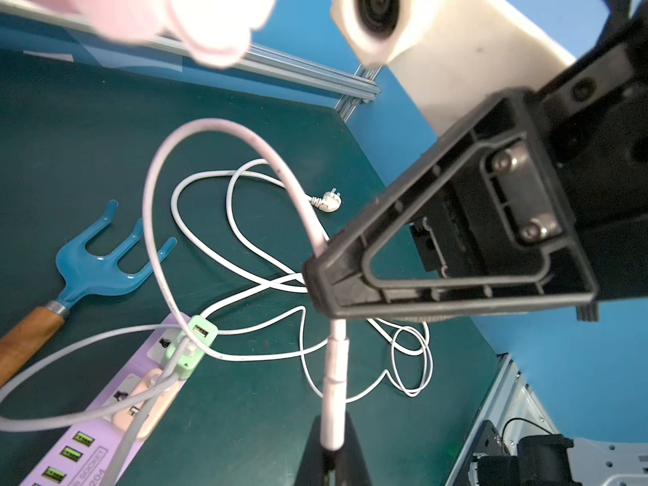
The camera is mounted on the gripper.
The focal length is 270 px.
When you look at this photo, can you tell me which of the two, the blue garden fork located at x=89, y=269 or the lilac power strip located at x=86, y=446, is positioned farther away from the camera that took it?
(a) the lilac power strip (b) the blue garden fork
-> (b) the blue garden fork
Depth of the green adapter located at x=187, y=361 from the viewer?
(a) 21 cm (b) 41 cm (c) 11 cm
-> (a) 21 cm
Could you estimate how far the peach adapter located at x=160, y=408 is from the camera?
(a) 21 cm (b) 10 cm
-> (a) 21 cm
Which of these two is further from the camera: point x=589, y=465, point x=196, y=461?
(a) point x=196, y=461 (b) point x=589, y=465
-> (b) point x=589, y=465
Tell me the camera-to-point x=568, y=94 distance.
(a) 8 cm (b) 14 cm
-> (a) 8 cm
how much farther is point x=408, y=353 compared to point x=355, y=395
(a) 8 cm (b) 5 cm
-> (a) 8 cm
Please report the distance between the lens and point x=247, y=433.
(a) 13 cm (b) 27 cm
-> (b) 27 cm
